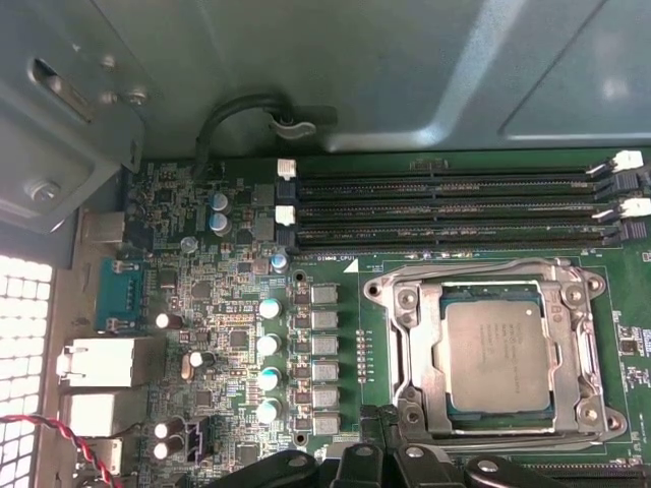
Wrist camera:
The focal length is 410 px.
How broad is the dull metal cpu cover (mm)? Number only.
43
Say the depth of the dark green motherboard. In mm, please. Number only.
172
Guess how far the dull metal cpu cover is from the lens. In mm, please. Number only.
161
